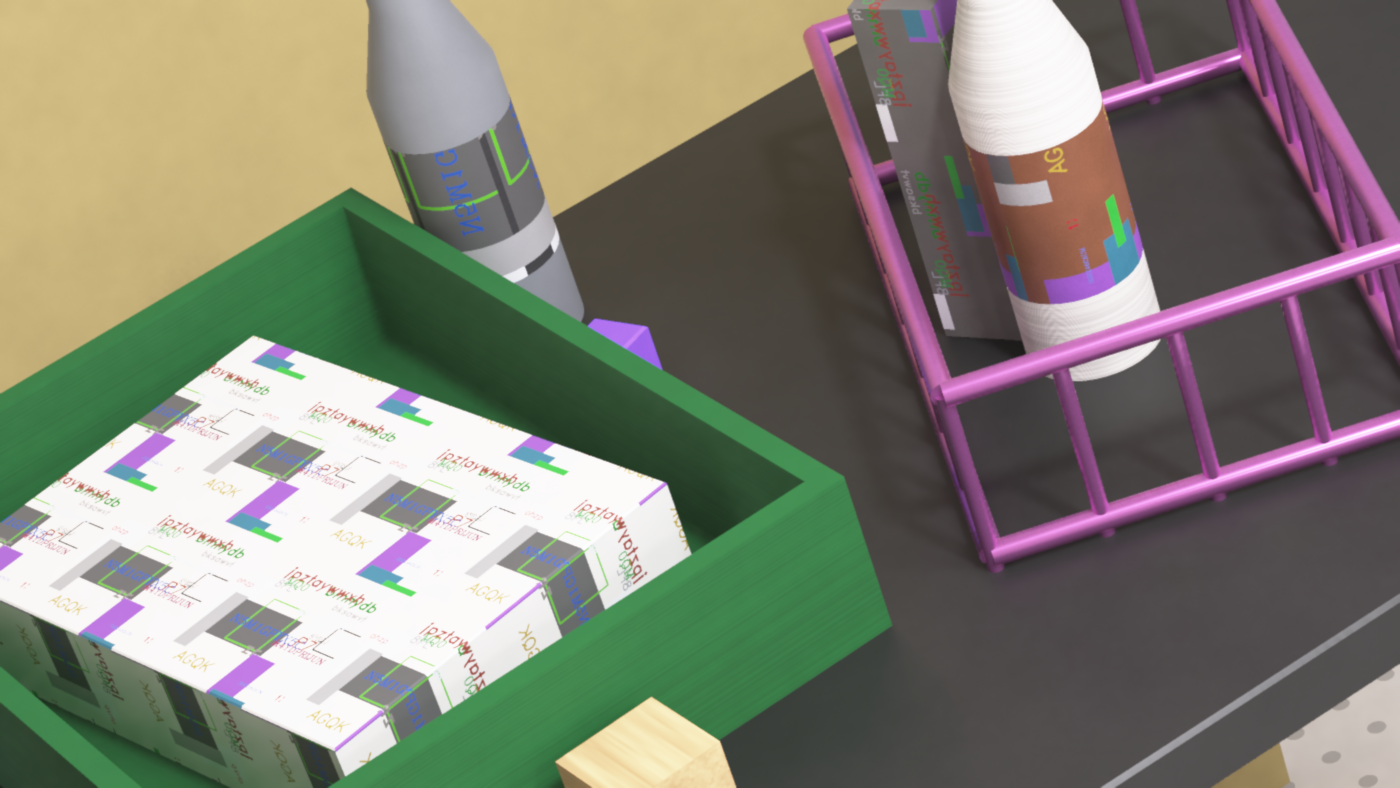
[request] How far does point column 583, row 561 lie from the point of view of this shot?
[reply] Roughly 6 feet
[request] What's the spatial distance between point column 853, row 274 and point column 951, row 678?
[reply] Roughly 1 foot
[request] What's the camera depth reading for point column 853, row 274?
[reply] Roughly 7 feet
